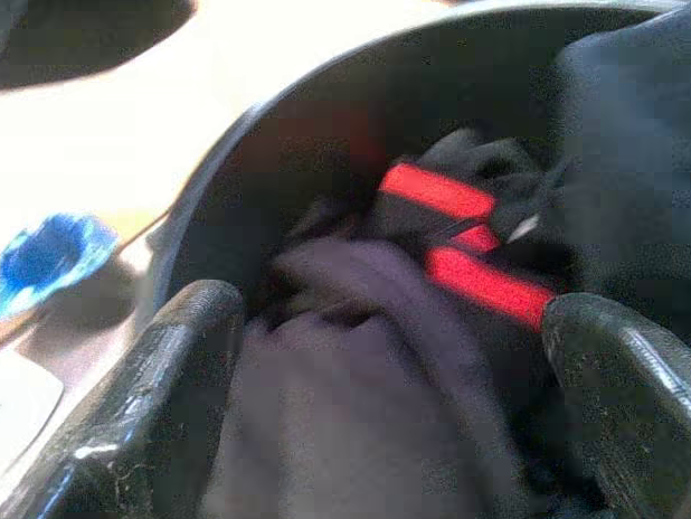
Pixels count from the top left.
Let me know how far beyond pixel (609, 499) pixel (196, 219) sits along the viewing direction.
Approx. 126 millimeters
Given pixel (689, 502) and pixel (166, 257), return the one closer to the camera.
Pixel (689, 502)
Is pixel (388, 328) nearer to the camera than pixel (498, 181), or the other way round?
Pixel (388, 328)
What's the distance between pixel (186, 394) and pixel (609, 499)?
Approx. 72 millimeters
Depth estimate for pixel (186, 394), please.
Approx. 69 millimeters
